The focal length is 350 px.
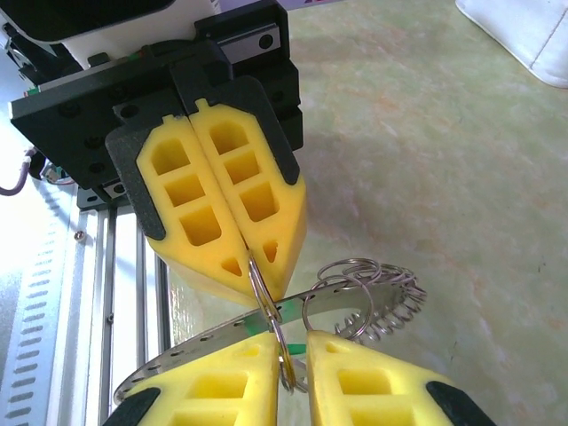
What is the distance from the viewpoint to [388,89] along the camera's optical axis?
44.6 cm

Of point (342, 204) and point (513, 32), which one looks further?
point (513, 32)

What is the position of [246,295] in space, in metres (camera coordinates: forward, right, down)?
(0.102, -0.012, 0.024)

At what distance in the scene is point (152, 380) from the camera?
6.8 centimetres

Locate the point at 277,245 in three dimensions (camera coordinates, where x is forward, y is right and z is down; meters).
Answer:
(0.106, -0.003, 0.010)

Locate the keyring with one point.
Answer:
(274,325)

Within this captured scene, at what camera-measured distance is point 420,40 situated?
500mm

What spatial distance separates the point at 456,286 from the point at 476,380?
7.6cm

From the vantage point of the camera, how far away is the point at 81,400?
0.270 m

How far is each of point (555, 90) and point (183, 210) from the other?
1.689ft

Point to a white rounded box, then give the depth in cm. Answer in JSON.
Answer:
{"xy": [524, 30], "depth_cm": 44.0}

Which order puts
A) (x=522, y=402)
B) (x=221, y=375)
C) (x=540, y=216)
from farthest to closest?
1. (x=540, y=216)
2. (x=522, y=402)
3. (x=221, y=375)

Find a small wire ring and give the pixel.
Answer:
(264, 294)

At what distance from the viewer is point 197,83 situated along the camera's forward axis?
0.115m

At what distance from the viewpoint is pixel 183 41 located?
0.431 feet

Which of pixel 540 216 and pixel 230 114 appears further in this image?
pixel 540 216

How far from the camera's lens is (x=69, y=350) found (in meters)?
0.291

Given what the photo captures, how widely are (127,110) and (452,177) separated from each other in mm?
340

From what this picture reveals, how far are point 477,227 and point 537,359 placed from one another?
121mm

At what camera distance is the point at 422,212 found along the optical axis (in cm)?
34.7
